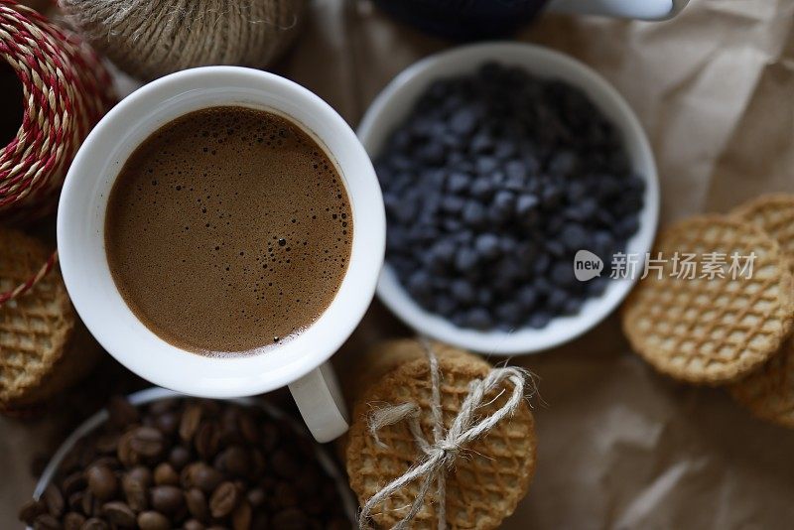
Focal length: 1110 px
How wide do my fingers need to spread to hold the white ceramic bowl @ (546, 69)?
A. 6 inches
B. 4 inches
B
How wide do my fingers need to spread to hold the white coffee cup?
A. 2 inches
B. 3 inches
B
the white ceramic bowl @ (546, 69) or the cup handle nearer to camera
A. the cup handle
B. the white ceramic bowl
A
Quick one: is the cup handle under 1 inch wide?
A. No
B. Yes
B
